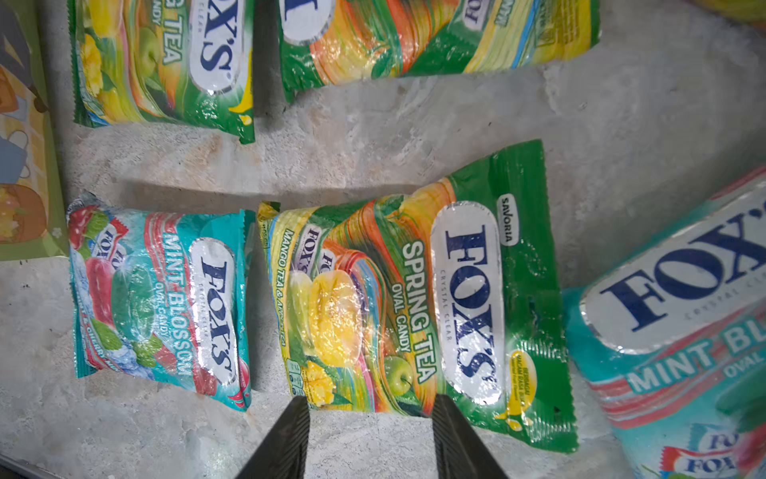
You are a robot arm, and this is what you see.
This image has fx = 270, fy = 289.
how far ahead along the gripper direction is the green packet near (x=414, y=310)
About 5.1 cm
Where do I need to move, side to side and up and down, to be pointing at the green packet near (x=414, y=310)?
2.5 cm to the right, 0.2 cm up
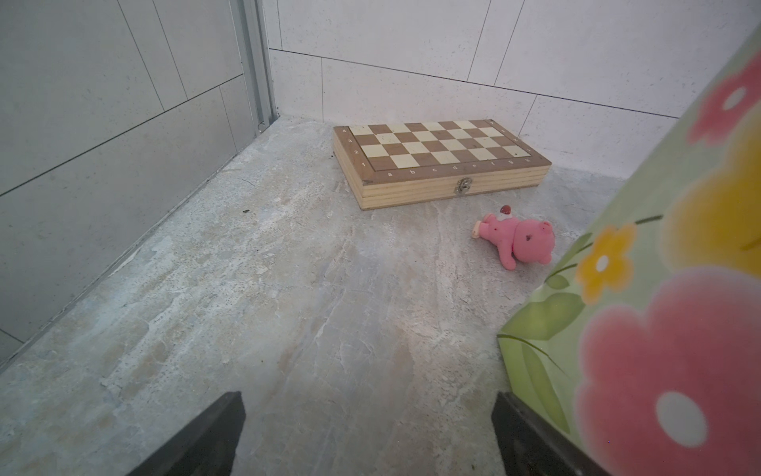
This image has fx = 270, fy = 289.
how far ahead along the gripper direction is the paper bag near (x=658, y=288)
About 0.8 cm
Where do I need to move, side to side and up and down, to be pointing at the paper bag near (x=658, y=288)?
9.2 cm to the right, 4.1 cm up
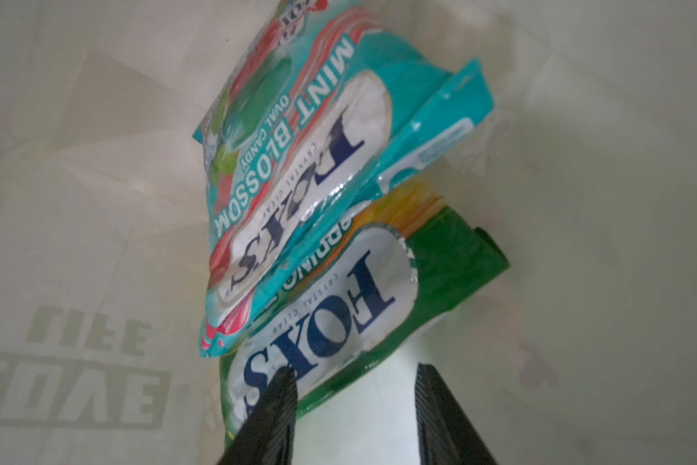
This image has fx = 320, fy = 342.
how far ahead along the gripper direction is the teal-red packet near (x=304, y=141)
About 4.4 cm
Where do I need to move, side to side and up and down, to be pointing at the teal-red packet near (x=304, y=141)?
1.5 cm to the left, 5.5 cm up
